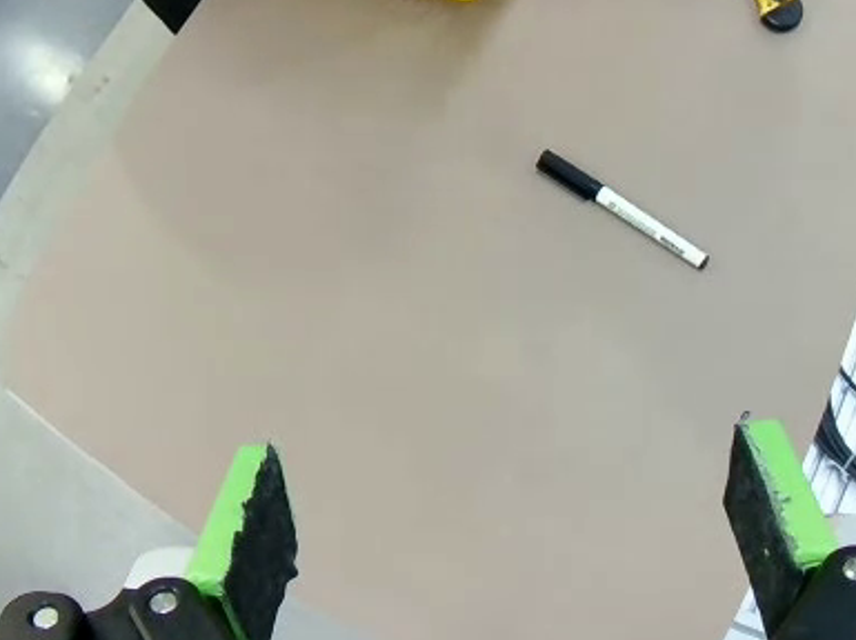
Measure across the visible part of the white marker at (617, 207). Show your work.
Real size ≈ 13.5 cm
Edges: (541, 158), (705, 264)
Apparent size = sqrt((705 - 541)^2 + (264 - 158)^2) = 195 px
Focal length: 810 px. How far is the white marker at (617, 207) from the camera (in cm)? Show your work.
Depth = focal length * real size / apparent size = 810 * 13.5 / 195 = 56.1 cm
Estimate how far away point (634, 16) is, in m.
0.608
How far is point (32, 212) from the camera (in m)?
1.713
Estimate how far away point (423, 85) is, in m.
0.612
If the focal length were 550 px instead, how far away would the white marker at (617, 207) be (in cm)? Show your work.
Depth = focal length * real size / apparent size = 550 * 13.5 / 195 = 38.1 cm
